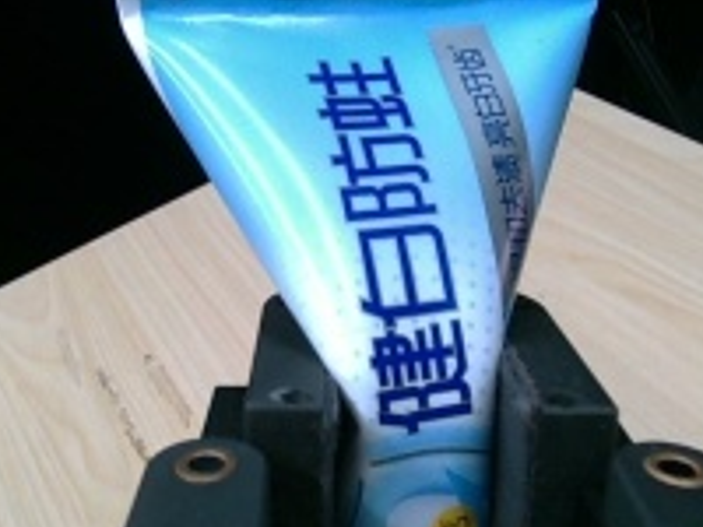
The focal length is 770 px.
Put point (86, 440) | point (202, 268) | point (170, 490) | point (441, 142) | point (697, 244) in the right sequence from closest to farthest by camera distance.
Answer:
point (170, 490), point (441, 142), point (86, 440), point (697, 244), point (202, 268)

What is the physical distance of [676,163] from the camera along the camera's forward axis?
41.8cm

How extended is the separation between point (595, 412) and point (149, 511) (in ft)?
0.14

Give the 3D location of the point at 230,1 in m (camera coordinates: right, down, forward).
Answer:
(-0.014, -0.031, 0.091)

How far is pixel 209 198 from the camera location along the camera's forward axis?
0.47 meters

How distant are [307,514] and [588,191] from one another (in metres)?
0.37

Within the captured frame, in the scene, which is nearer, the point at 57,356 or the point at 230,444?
the point at 230,444

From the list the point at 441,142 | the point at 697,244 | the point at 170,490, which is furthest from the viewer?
the point at 697,244

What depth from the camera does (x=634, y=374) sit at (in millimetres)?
321

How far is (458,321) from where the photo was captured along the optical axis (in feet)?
0.27

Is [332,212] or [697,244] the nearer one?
[332,212]

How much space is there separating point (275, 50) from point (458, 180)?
0.03 metres

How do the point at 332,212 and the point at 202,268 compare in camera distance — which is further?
the point at 202,268

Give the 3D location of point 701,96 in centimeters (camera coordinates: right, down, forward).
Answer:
(60.5, -28.9, 135.7)

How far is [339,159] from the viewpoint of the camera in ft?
0.28

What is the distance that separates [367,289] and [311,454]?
18 mm

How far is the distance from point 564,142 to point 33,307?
1.043 ft

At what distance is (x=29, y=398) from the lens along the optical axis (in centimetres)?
37.0

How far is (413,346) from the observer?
0.08 meters

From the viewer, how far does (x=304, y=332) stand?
0.280 ft

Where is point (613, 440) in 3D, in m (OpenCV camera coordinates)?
(0.025, 0.017, 0.074)

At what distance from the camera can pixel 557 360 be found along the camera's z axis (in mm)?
82

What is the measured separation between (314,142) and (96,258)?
38.9 cm
